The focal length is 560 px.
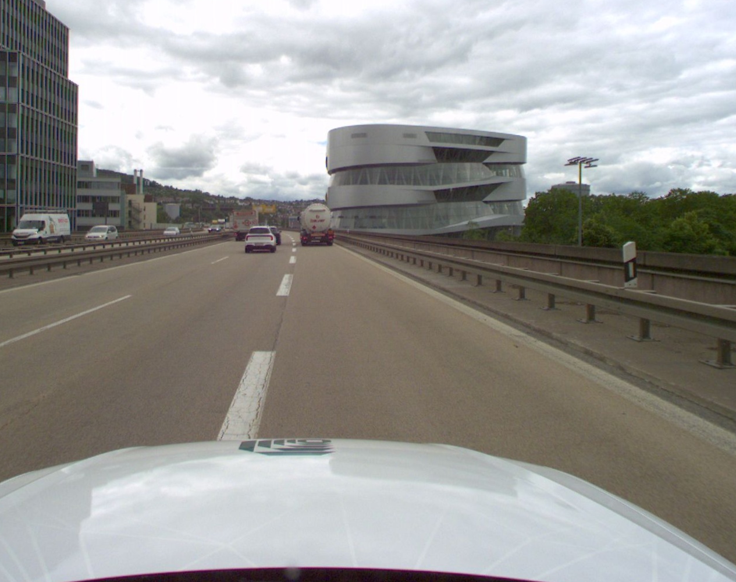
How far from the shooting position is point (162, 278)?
54.7 ft

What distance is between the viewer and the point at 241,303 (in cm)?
1121

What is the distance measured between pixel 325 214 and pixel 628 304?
1475 inches

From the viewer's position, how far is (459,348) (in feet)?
24.3

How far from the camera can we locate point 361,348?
7.38 metres

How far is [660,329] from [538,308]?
2.21 metres

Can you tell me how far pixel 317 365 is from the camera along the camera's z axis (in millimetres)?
6386

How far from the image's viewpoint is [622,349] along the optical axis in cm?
718

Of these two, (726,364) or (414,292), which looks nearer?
(726,364)

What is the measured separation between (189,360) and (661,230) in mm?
76522

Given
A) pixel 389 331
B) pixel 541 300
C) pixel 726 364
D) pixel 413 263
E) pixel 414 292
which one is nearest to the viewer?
pixel 726 364

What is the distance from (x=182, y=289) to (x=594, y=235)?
63.0m

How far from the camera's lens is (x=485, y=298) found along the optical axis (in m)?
11.8

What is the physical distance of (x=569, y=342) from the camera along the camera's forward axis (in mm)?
7740

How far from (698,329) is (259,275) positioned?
13.4 m

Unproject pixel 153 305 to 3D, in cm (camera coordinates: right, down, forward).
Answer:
(-437, 31, 1095)

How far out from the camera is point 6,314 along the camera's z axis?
9.52 meters

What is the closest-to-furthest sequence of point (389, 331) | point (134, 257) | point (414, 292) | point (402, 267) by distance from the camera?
point (389, 331) → point (414, 292) → point (402, 267) → point (134, 257)

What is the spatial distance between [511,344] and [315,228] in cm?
3712

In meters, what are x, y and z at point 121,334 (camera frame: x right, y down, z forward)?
(-3.63, 0.65, 7.89)

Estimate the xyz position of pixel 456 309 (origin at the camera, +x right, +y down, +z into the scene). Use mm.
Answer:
(1498, 288, 10728)

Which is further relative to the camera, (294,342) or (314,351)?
(294,342)

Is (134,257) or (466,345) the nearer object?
(466,345)
